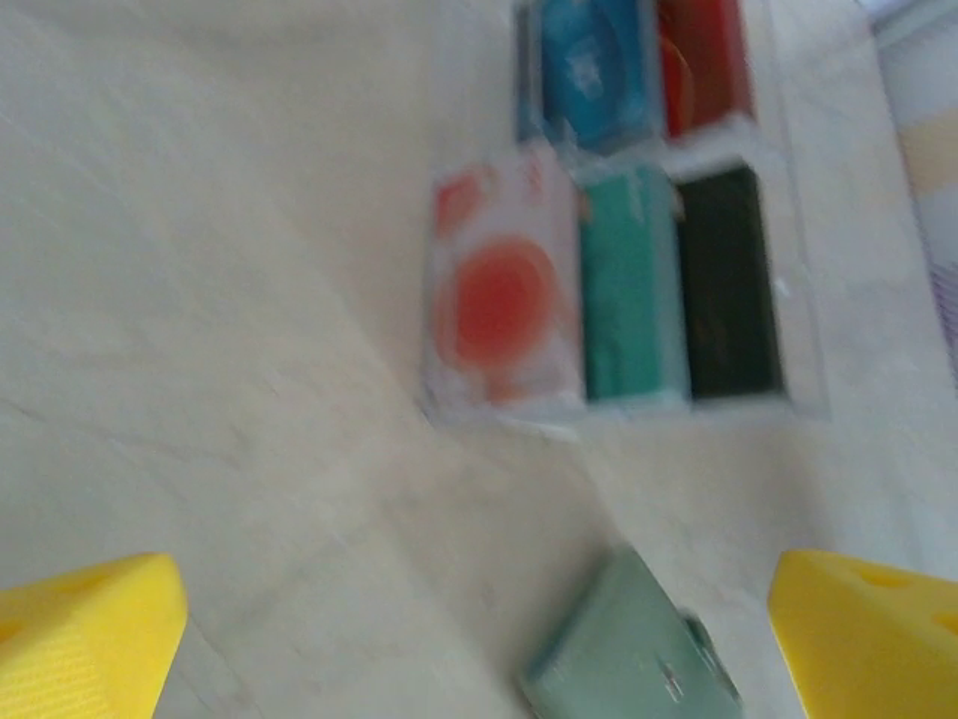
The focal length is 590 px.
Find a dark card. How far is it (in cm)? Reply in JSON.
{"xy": [729, 285], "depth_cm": 19.7}
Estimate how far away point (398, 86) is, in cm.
24.7
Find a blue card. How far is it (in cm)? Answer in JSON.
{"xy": [598, 68], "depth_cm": 22.2}
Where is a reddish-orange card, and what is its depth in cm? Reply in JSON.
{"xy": [502, 300], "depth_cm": 20.8}
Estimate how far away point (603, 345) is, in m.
0.199
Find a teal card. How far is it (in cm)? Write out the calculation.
Position in the image: (633, 292)
Edge pixels: (580, 283), (681, 278)
Apparent size = √((681 - 580)² + (283 - 278)²) = 101 px
Actual size ≈ 3.3 cm
Depth = focal length · actual size / apparent size = 590 · 3.3 / 101 = 19.3 cm
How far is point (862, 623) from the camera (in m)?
0.072
